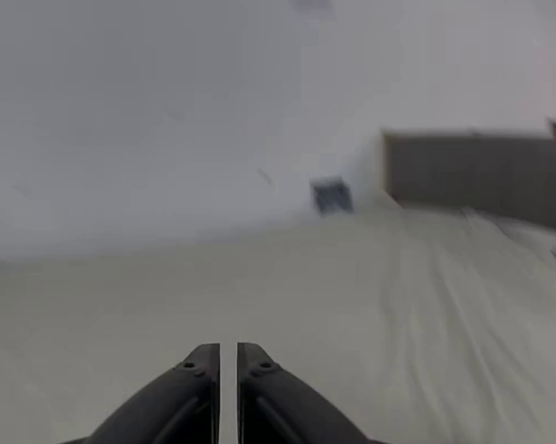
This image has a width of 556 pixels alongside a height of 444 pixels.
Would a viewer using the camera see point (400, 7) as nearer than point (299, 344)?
No

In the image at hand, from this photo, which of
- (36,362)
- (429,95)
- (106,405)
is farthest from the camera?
(429,95)

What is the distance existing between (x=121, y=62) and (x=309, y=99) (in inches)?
31.52

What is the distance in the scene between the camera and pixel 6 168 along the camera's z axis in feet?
2.988

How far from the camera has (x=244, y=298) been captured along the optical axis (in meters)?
0.722

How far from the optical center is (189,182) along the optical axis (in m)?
1.197

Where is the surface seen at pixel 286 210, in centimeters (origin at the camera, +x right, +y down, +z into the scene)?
(3.9, -4.9, 137.1)

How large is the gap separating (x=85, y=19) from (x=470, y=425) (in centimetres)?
156.8

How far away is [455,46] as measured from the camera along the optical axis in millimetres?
1637

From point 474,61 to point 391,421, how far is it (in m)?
2.235

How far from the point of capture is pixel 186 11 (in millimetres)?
1060

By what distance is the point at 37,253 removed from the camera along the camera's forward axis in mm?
1013

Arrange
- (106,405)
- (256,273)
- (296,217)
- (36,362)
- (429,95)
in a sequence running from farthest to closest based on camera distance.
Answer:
(429,95)
(296,217)
(256,273)
(36,362)
(106,405)

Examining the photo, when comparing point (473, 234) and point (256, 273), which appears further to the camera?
point (473, 234)

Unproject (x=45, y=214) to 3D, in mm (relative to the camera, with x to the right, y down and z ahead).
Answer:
(-892, -22, 1003)

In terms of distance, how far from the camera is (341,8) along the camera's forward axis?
131.3cm

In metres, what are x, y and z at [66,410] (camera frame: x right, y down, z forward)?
(-0.293, 0.282, 0.339)

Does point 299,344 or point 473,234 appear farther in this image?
point 473,234

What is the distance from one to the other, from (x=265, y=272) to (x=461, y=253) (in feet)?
1.905

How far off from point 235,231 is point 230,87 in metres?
0.591

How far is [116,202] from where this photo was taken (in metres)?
1.104

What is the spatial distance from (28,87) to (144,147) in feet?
1.792

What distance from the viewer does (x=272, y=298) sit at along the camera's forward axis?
2.358 feet
